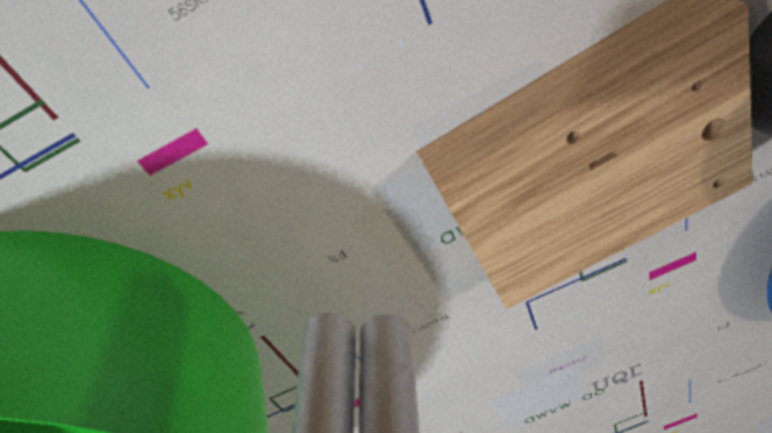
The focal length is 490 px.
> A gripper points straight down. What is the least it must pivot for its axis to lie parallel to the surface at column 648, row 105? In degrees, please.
90
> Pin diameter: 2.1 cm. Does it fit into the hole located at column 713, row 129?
no
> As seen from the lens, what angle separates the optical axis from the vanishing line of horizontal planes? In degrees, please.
54
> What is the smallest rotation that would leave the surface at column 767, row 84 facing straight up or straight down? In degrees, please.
90
